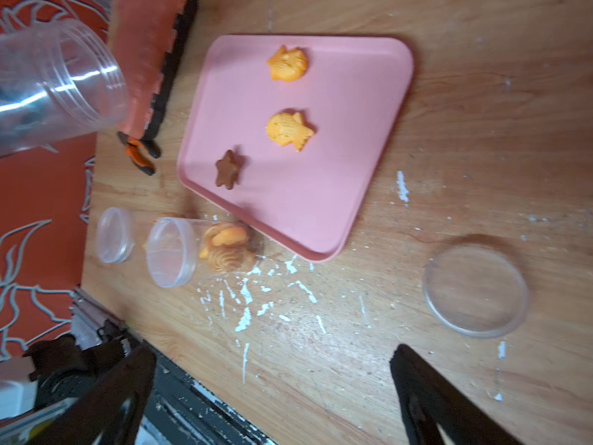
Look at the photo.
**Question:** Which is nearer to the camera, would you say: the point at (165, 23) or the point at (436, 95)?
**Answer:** the point at (436, 95)

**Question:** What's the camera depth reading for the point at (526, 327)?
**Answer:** about 8.0 inches

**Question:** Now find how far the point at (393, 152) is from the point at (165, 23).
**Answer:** about 16.4 inches

